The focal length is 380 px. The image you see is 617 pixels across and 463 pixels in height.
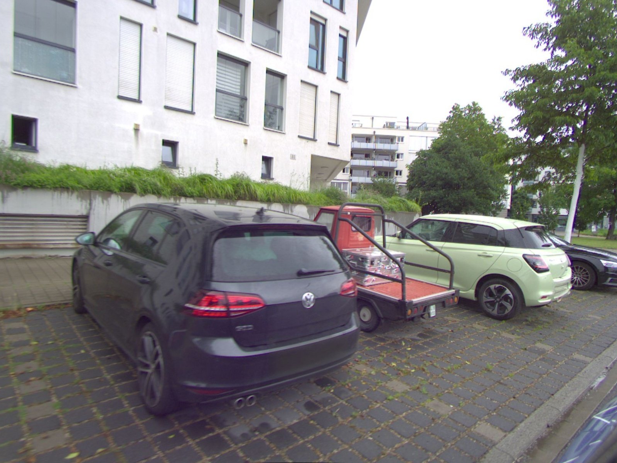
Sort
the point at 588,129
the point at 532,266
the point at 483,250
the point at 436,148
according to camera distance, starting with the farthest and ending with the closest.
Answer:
1. the point at 436,148
2. the point at 588,129
3. the point at 483,250
4. the point at 532,266

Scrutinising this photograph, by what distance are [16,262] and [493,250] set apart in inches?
329

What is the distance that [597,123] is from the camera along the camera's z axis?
41.8 ft

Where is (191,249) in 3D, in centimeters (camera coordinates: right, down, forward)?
(-81, 12, 264)

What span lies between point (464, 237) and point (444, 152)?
42.8 metres

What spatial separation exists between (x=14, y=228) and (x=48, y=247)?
0.70 meters

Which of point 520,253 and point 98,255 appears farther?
point 520,253

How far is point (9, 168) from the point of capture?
299 inches

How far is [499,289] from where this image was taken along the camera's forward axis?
20.4 feet

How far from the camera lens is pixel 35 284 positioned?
5517 millimetres

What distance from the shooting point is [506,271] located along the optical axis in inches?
228

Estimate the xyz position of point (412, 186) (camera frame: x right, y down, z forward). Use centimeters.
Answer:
(1407, -589, 5207)

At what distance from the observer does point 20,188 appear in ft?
24.1

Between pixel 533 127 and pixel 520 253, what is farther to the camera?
pixel 533 127

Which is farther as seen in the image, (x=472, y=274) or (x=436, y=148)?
(x=436, y=148)

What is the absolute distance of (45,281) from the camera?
5.82 meters

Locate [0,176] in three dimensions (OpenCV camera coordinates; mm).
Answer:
(-5970, -1025, 7260)

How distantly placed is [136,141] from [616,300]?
1272 centimetres

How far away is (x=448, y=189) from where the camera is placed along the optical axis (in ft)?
139

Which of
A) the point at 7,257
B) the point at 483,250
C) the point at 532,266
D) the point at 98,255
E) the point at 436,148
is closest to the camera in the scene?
the point at 98,255

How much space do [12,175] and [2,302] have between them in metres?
3.87

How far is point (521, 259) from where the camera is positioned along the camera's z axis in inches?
223

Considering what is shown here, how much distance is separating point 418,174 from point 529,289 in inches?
1713
